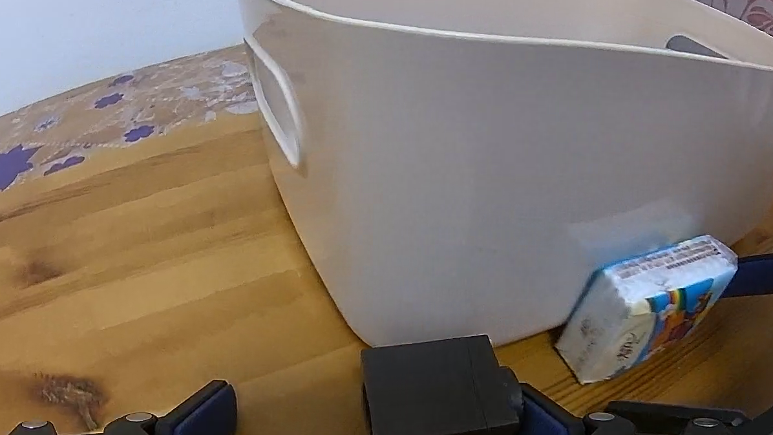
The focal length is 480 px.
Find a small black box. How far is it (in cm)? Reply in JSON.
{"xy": [437, 410], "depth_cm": 12.1}
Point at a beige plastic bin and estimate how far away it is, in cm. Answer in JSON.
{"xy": [502, 163], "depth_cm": 10.4}
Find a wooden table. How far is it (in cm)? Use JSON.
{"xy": [83, 266], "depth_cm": 21.2}
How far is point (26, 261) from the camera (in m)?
0.21
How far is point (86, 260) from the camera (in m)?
0.21
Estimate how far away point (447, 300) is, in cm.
14.0
